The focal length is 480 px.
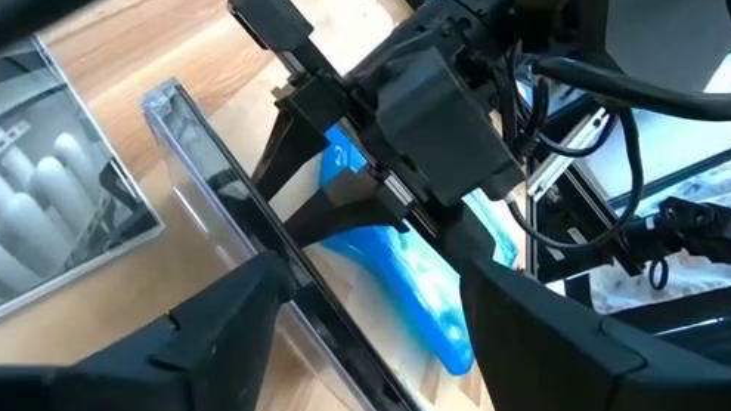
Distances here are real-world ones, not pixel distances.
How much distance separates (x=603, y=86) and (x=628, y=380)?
103 mm

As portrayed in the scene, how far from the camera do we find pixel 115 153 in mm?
195

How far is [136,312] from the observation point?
0.176 m

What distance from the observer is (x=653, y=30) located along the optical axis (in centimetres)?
14.4

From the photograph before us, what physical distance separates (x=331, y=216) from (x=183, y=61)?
0.394 feet

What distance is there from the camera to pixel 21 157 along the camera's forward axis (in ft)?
0.548

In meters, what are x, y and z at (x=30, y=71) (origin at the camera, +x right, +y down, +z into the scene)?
(-0.136, -0.054, 0.181)

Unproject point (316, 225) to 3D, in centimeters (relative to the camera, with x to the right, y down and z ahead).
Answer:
(-2.1, 0.8, 20.3)

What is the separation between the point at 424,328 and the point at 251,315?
0.200 meters

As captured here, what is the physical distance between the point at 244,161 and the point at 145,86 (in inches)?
2.34

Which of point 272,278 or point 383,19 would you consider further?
point 383,19

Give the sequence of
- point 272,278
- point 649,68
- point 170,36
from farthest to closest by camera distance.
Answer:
point 170,36, point 649,68, point 272,278

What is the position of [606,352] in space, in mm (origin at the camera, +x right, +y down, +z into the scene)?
(31, 19, 65)

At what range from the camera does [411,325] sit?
279 mm

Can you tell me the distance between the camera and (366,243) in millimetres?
261

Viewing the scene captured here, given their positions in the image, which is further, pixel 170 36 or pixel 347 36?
pixel 347 36

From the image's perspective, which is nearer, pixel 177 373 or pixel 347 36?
pixel 177 373

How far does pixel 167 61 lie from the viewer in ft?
0.765

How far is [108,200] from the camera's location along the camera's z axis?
18.4cm

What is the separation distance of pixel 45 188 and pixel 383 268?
166 millimetres

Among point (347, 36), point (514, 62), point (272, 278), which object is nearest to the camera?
point (272, 278)

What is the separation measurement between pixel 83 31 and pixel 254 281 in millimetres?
185

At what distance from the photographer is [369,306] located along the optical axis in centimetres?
26.7
